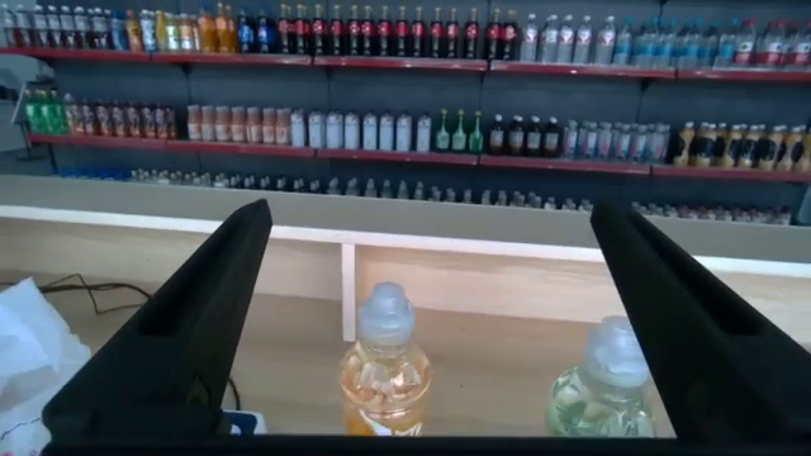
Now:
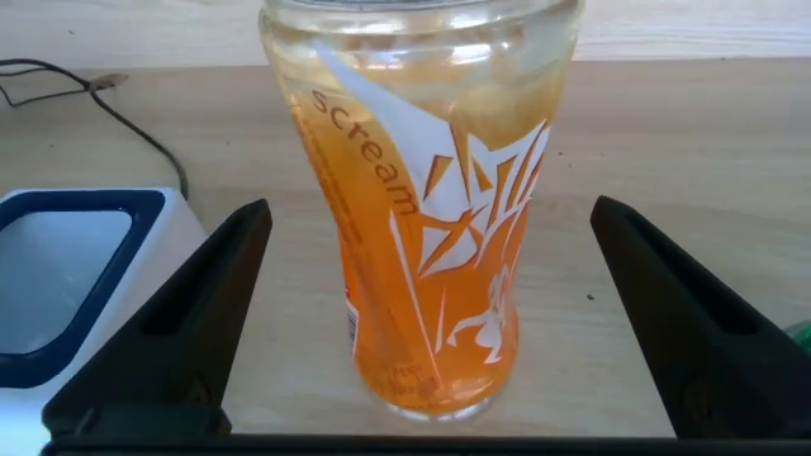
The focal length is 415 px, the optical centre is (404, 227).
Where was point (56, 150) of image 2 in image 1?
hidden
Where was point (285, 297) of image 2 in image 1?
out of view
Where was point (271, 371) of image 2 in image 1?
out of view
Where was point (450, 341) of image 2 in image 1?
out of view
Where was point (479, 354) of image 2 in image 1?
out of view
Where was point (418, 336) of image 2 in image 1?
out of view
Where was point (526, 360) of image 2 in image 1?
out of view
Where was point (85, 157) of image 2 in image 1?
hidden
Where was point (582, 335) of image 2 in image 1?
out of view
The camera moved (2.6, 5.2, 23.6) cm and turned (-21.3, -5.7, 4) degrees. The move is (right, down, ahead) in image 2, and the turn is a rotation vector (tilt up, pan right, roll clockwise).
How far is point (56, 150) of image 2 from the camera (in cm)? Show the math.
In image 1: hidden, so can't triangulate
Estimated depth: about 36.1 cm
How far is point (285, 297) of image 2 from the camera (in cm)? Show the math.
In image 1: out of view, so can't triangulate
Estimated depth: about 22.3 cm
